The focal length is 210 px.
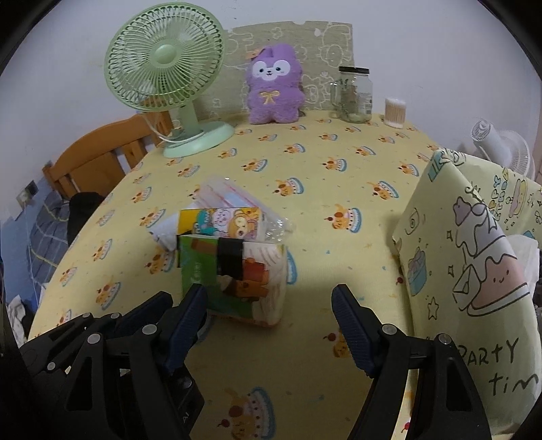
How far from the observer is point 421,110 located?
437 millimetres

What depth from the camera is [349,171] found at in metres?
0.261

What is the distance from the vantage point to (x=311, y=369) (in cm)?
11.1

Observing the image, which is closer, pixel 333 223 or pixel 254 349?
pixel 254 349

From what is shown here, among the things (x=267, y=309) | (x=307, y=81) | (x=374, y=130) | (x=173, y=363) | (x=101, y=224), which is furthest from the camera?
(x=307, y=81)

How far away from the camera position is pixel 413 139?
0.339m

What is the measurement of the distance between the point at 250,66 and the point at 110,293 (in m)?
0.540

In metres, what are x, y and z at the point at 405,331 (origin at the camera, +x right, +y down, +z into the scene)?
(0.098, 0.071, 0.114)

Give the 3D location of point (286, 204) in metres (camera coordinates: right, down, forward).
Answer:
(0.019, -0.031, 0.227)

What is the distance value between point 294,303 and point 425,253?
0.322 feet

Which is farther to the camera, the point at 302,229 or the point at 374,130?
the point at 374,130

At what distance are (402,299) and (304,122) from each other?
43.8 centimetres

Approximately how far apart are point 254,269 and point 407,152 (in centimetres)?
35.0

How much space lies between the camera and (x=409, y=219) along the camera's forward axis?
0.128 m

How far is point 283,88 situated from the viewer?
39.0 centimetres

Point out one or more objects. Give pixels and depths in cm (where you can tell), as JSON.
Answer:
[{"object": "clear plastic bag", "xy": [220, 192]}, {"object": "purple plush toy", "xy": [274, 85], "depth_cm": 38.5}, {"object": "green desk fan", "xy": [166, 67], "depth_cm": 22.4}, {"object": "green-and-white tissue pack", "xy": [234, 278], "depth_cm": 12.3}]

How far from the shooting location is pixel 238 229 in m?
0.152

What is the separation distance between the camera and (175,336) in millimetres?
71
